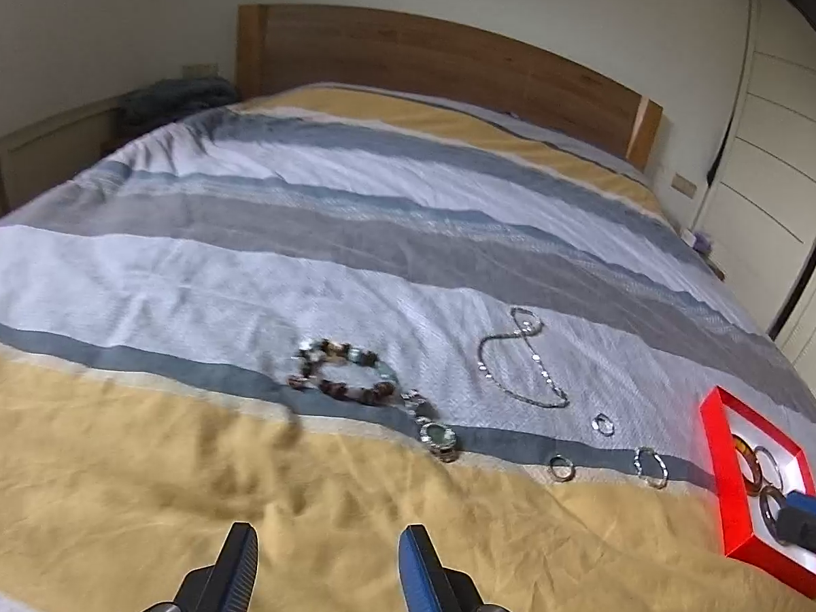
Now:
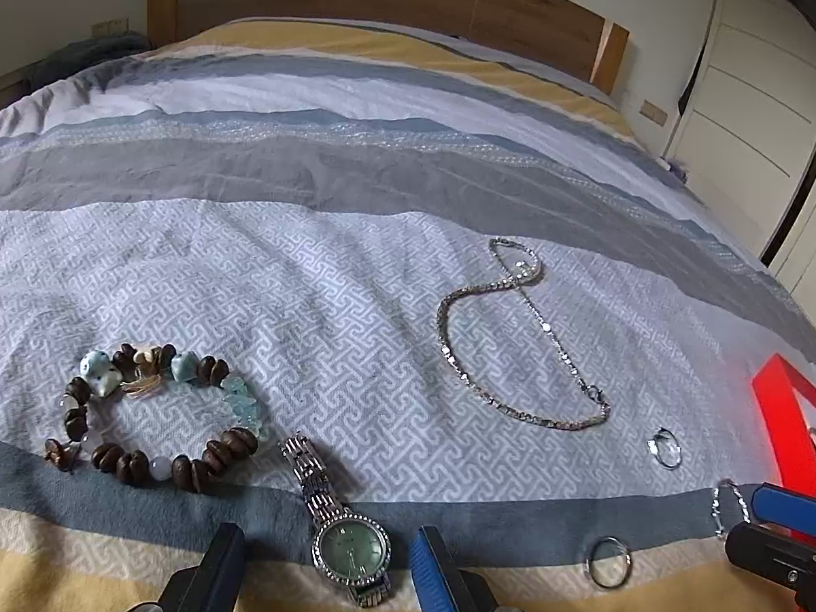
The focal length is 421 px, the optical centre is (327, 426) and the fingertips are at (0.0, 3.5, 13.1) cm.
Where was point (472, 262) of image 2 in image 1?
[498, 321]
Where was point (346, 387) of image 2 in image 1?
[433, 373]
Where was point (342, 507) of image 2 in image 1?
[432, 421]
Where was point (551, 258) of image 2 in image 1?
[549, 320]
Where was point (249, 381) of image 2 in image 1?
[387, 365]
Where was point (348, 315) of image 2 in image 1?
[432, 342]
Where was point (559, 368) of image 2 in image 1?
[540, 378]
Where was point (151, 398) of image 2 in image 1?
[339, 366]
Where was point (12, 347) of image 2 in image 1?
[249, 329]
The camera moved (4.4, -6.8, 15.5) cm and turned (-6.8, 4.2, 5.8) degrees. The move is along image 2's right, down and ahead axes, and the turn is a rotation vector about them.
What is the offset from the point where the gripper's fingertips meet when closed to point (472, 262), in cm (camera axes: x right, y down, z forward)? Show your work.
Same point in image 1: (498, 321)
Lens distortion: too large to triangulate
Estimated depth ≈ 20.3 cm
Right of the camera ≈ 7.8 cm
Down from the camera ≈ -8.8 cm
From the fingertips = (right, down, depth) − fingertips = (7.8, -8.8, 20.3) − (0.0, 3.5, 13.1) = (7.8, -12.3, 7.2) cm
If I closed now, would that point be between the fingertips? no
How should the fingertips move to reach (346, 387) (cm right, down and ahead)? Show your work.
Same point in image 1: (433, 373)
Lens distortion: small
Without the rotation = (433, 373) rotated by (6.8, -4.2, -5.8) degrees = (394, 313)
Parallax in y = 313 − 387 = -74 px
Pixels from centre = 313 − 426 = -113 px
Depth = (focal length × move down − pixels from centre × move ahead) / parallax = (421 × (-6.8) − (-113) × 15.5) / (-74) = (-2862.8 − (-1751.5)) / (-74) = -1111.3 / (-74) = 15.0 cm
Right of the camera = (x − centre x) × depth / focal length = (346 − 327) × 15.0 / 421 = 0.7 cm
Down from the camera = (y − centre y) × depth / focal length = (387 − 426) × 15.0 / 421 = -1.4 cm
From the fingertips = (right, down, depth) − fingertips = (0.7, -1.4, 15.0) − (0.0, 3.5, 13.1) = (0.7, -4.9, 1.9) cm
If I closed now, would that point be between the fingertips? no
